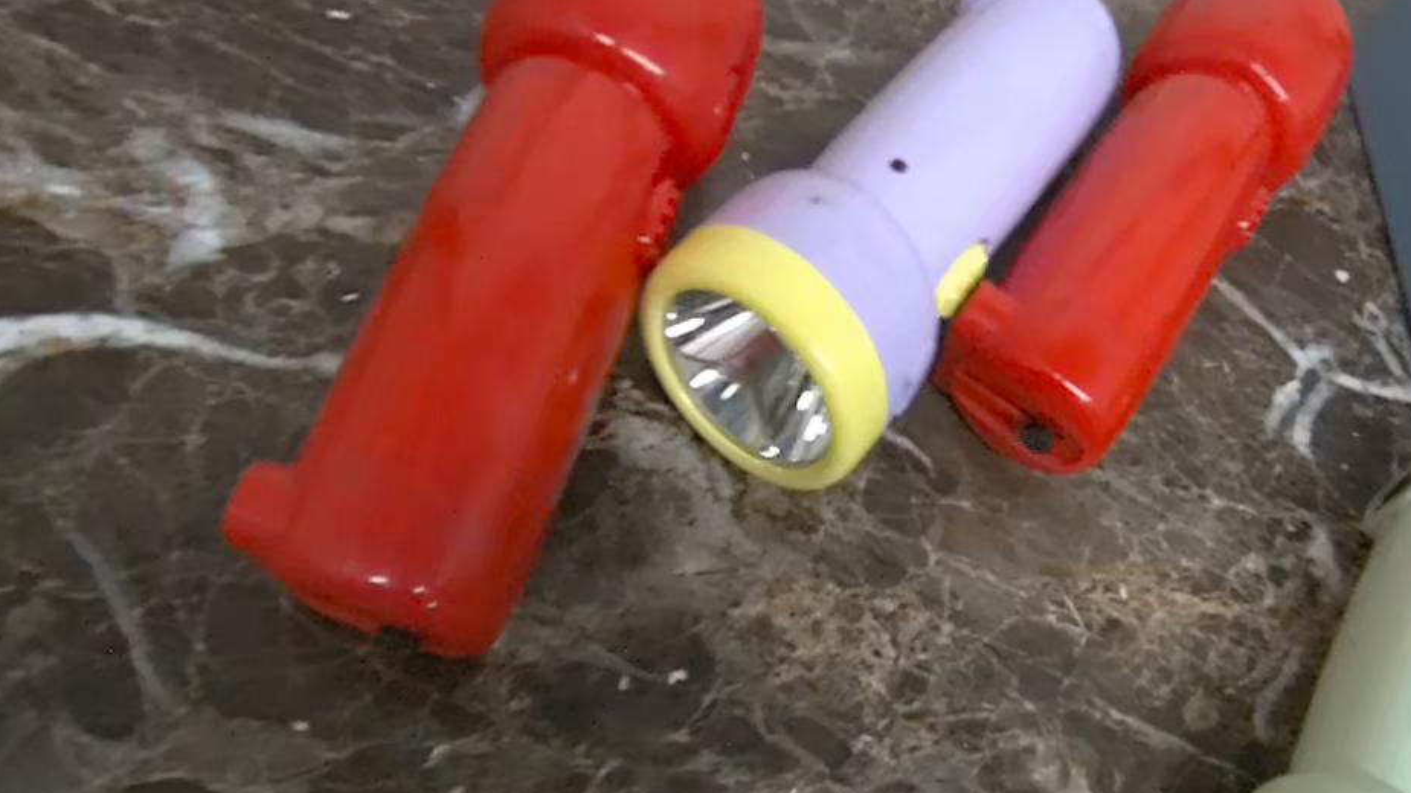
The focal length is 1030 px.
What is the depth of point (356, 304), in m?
0.179
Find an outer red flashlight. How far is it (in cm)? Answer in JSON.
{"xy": [404, 517], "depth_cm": 14.1}
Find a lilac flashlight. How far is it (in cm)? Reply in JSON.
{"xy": [801, 295], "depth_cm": 15.7}
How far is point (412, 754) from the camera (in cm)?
16.1
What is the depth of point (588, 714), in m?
0.172
